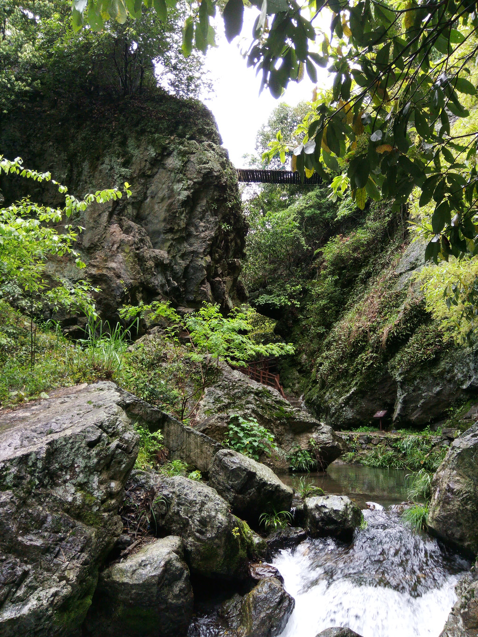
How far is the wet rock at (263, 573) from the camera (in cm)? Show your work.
Opposite edges: (249, 574), (281, 575)
Actual span ≈ 30.5 cm
Span in pixels = √((281 − 249)² + (575 − 574)²) = 32 px
Focal length ≈ 370 px
Depth = focal length × actual span ÷ span in pixels = 370 × 30.5 ÷ 32 = 352.7 cm
